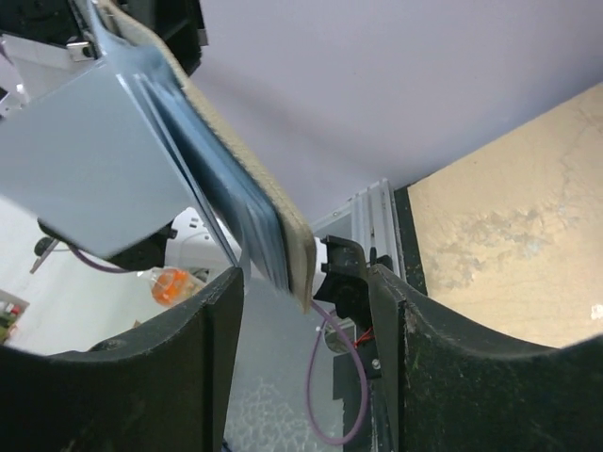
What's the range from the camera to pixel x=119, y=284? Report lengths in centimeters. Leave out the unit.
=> 262.8
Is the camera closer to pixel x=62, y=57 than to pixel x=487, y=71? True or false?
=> True.
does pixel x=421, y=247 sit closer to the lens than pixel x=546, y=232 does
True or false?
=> False.
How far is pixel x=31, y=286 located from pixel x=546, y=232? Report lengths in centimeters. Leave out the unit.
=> 274.3
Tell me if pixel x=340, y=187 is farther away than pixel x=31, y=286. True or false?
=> False.
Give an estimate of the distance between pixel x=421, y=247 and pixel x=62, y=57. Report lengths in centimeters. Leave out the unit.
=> 51.3
